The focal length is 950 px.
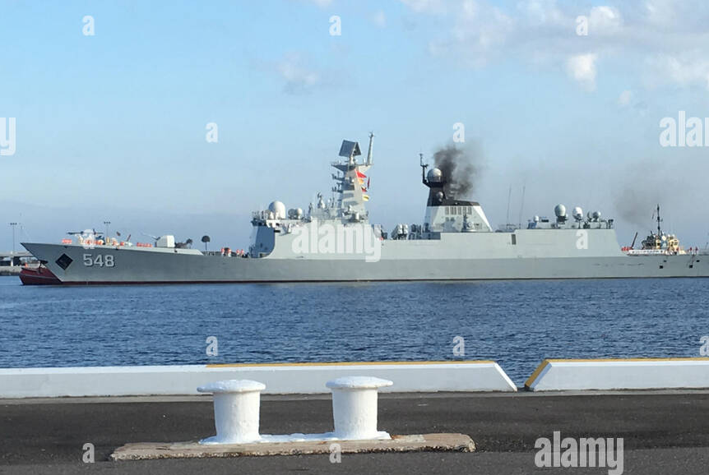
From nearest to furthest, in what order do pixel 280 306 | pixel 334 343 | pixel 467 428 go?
1. pixel 467 428
2. pixel 334 343
3. pixel 280 306

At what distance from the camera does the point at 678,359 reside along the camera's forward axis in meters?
12.8

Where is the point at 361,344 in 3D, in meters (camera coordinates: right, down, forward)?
(0.27, 4.21, 37.02)

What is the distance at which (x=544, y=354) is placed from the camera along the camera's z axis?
32.7m

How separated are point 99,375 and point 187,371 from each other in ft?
3.65

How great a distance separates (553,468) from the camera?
7561mm

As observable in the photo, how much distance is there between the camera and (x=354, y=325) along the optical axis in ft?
152

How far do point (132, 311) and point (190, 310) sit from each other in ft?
11.8

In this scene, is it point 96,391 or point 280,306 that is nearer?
point 96,391

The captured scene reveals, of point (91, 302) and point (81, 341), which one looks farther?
point (91, 302)

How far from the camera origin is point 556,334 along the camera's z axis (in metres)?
40.5

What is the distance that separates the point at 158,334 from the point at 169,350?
21.8ft

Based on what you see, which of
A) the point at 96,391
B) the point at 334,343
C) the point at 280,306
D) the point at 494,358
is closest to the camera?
the point at 96,391

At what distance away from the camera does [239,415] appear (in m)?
8.33

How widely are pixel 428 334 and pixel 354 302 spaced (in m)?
23.6

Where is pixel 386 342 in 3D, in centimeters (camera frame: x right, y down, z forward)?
(129, 427, 3845)

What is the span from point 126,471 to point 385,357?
25749 millimetres

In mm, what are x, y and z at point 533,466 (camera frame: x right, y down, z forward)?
(1447, 1854, 7620)

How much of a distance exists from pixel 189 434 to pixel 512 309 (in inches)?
1931

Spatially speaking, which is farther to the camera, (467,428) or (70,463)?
(467,428)

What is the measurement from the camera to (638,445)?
8.57 metres

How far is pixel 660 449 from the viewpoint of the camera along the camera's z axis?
8363 mm

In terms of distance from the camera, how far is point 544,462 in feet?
25.4
